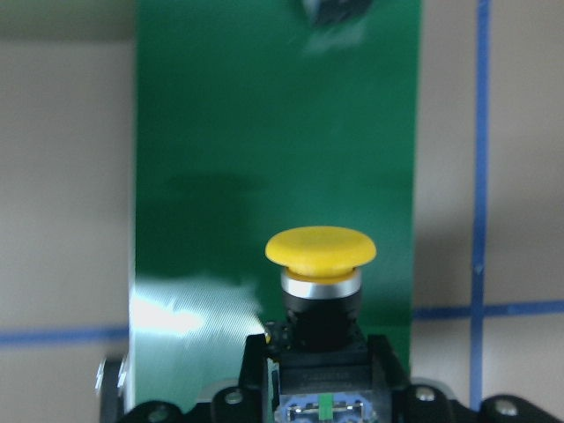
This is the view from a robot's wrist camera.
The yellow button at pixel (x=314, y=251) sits 2 in from the gripper's fingertips.
